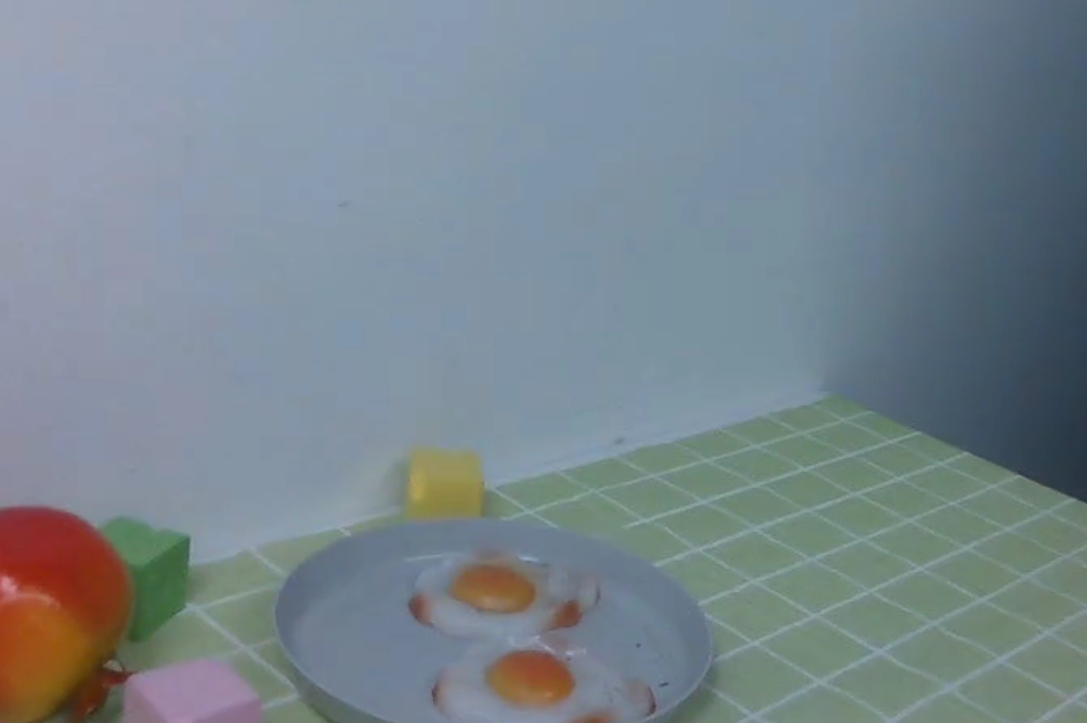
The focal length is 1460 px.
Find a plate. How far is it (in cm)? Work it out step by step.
Position in the image: (365, 654)
Edges: (281, 645), (713, 645)
Size in pixels = 713 - 281 = 432 px
Actual size ≈ 19.3 cm
Distance = focal length * actual size / size in pixels = 1460 * 19.3 / 432 = 65.2 cm
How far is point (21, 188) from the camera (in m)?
0.58
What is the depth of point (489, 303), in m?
0.78
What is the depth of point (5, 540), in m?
0.54
